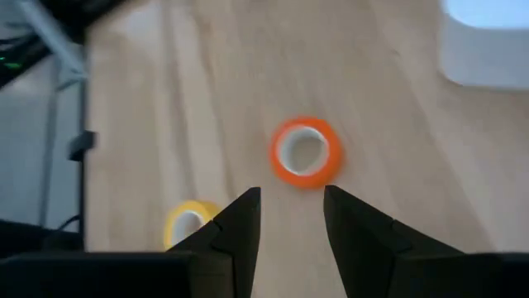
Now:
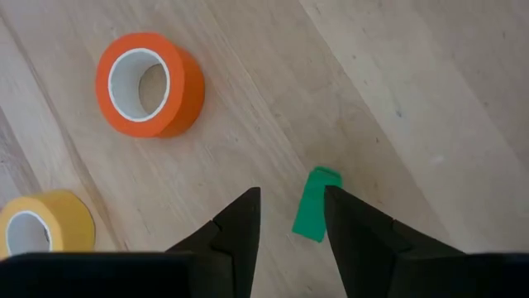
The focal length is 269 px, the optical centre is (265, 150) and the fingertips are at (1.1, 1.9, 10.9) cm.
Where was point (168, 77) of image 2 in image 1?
[325, 149]
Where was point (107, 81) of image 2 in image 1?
[278, 143]
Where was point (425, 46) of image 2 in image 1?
out of view
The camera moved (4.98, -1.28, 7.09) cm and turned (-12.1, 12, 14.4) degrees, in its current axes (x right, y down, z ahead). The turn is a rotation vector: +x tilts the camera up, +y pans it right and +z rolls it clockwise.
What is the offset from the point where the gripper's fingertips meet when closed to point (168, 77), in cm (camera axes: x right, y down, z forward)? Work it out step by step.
In image 1: (325, 149)
Lens distortion: small
Corrected for the turn = (325, 149) rotated by (12.1, -12, -14.4) degrees = (260, 84)
Shift in x = 260 - 168 = 92 px
Pixels from centre = 260 - 265 = -5 px
Depth = (focal length · move right - pixels from centre · move ahead) / shift = (269 · 4.98 - (-5) · 7.09) / 92 = (1339.62 - (-35.45)) / 92 = 1375.07 / 92 = 14.9 cm
Right of the camera = (x - centre x) · depth / focal length = (168 - 265) · 14.9 / 269 = -5.4 cm
Down from the camera = (y - centre y) · depth / focal length = (77 - 150) · 14.9 / 269 = -4.0 cm
From the fingertips = (right, down, depth) - fingertips = (-5.4, -4.0, 14.9) - (1.1, 1.9, 10.9) = (-6.5, -5.9, 4.0) cm
Between the fingers? no
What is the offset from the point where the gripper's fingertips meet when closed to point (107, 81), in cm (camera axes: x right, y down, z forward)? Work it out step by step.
In image 1: (278, 143)
Lens distortion: small
Corrected for the turn = (278, 143) rotated by (12.1, -12, -14.4) degrees = (212, 89)
Shift in x = 212 - 107 = 105 px
Pixels from centre = 212 - 265 = -53 px
Depth = (focal length · move right - pixels from centre · move ahead) / shift = (269 · 4.98 - (-53) · 7.09) / 105 = (1339.62 - (-375.77)) / 105 = 1715.39 / 105 = 16.3 cm
Right of the camera ≈ -9.7 cm
Down from the camera ≈ -4.3 cm
From the fingertips = (right, down, depth) - fingertips = (-9.7, -4.3, 16.3) - (1.1, 1.9, 10.9) = (-10.8, -6.2, 5.4) cm
Between the fingers? no
